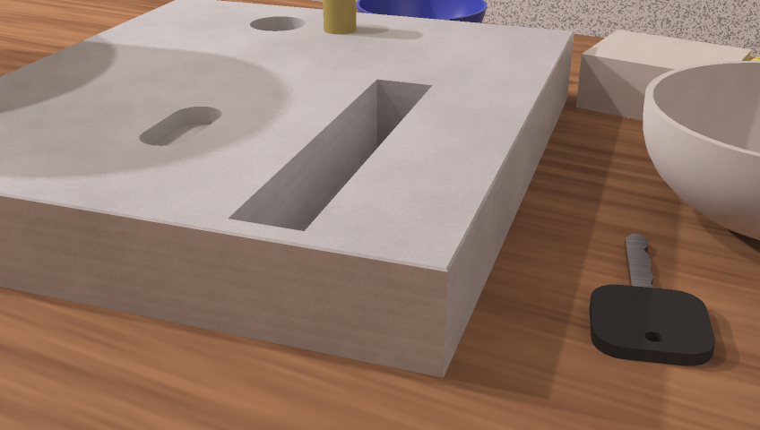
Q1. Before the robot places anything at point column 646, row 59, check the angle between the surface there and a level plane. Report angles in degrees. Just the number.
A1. 1

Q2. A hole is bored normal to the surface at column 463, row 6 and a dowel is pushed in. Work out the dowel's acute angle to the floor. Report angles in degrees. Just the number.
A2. 20

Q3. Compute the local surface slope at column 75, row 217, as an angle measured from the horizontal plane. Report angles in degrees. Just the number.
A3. 90

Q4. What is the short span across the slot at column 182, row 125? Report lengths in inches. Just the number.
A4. 0.6

